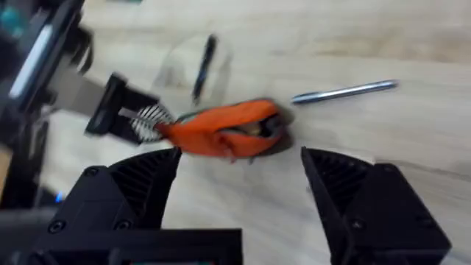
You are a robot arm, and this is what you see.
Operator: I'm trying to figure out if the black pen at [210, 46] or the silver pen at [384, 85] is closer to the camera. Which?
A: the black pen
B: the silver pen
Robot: B
